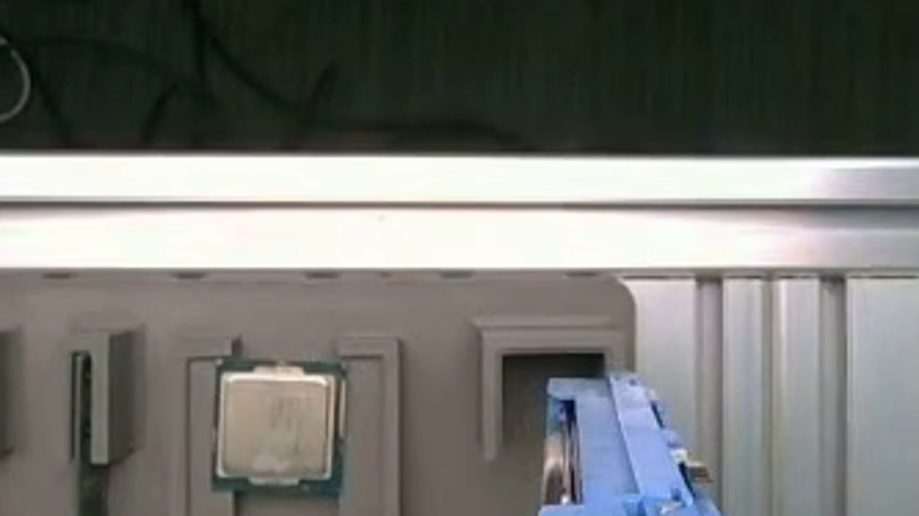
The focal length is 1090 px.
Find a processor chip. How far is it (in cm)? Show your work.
Location: (277, 429)
Edge pixels: (216, 427), (340, 427)
Apparent size = 340 - 216 = 124 px
Physical size ≈ 3.5 cm
Depth = focal length · physical size / apparent size = 1090 · 3.5 / 124 = 30.8 cm
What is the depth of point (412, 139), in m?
1.173
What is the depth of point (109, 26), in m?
1.153
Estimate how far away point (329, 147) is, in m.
1.166
